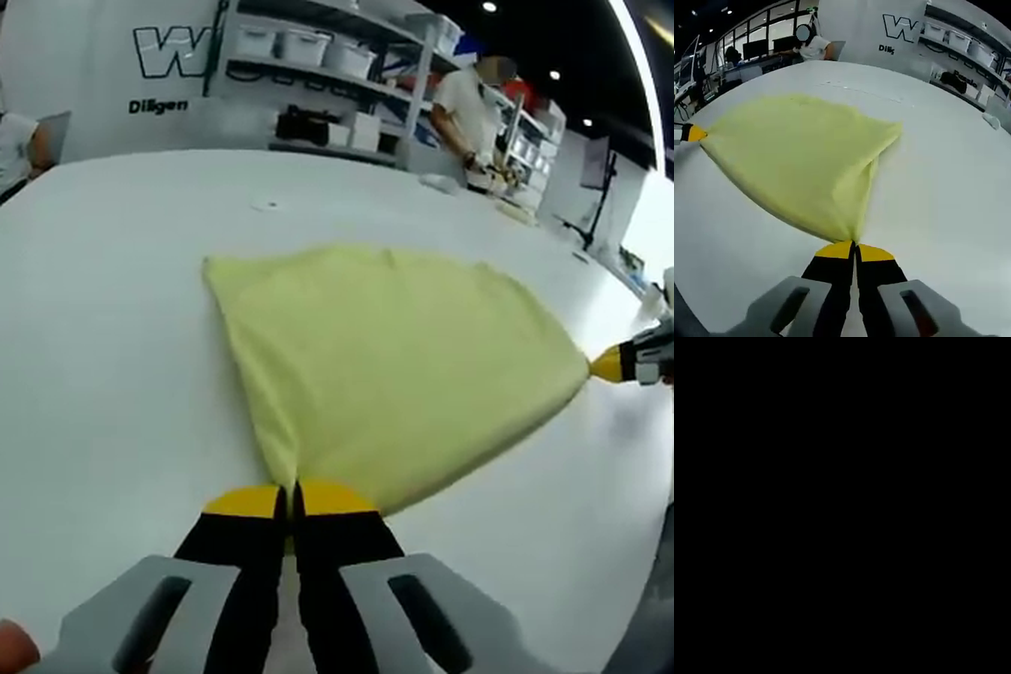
How much further away from here is point <286, 257> than the big white table @ <32, 357>?
A. 3.5 in
B. 2.0 in
C. 6.0 in
C
How much further away from here is point <527, 267> than point <53, 281>?
A. 13.3 in
B. 6.6 in
A
How much further away from here is point <374, 340> than point <514, 571>?
A. 0.8 in
B. 3.7 in
C. 7.8 in
D. 1.7 in
B
Depth reading at point <289, 566>?
A. 1.8 in
B. 3.7 in
C. 0.9 in
D. 7.7 in
B
Depth reading at point <450, 409>?
A. 6.8 in
B. 3.8 in
A
